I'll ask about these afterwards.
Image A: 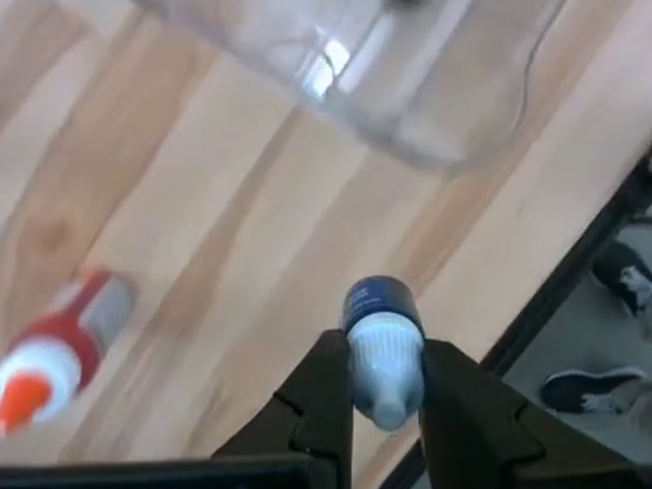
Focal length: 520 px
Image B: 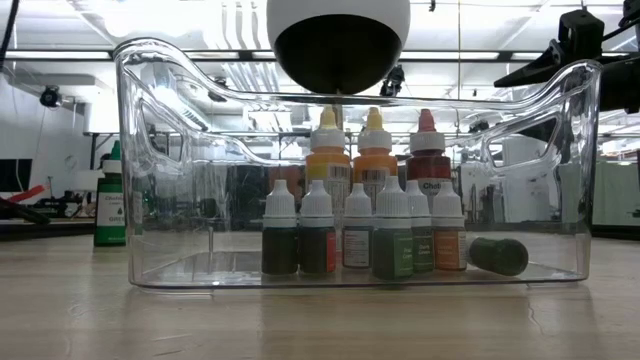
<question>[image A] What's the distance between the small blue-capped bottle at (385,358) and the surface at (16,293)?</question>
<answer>0.253 m.</answer>
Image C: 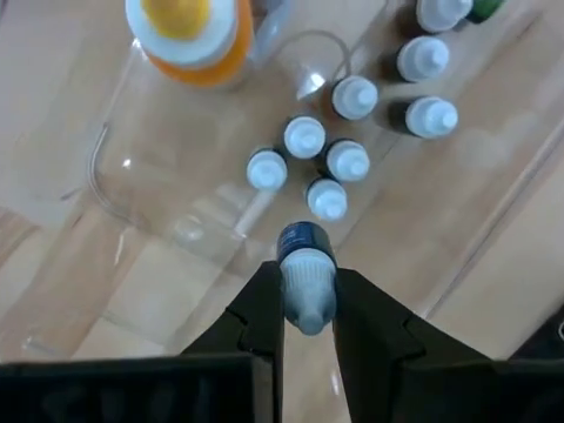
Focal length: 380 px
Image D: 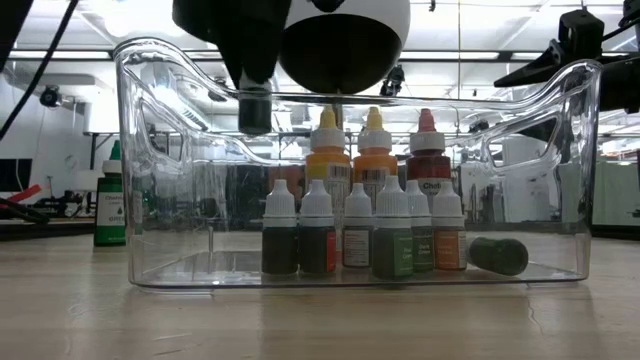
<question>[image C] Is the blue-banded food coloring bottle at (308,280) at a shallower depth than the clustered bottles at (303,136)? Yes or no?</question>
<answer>Yes.</answer>
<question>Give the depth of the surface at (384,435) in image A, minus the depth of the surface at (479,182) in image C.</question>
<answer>0.121 m.</answer>
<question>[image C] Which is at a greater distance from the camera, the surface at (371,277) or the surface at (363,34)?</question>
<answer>The surface at (371,277).</answer>
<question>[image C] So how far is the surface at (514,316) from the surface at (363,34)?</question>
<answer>0.191 m.</answer>
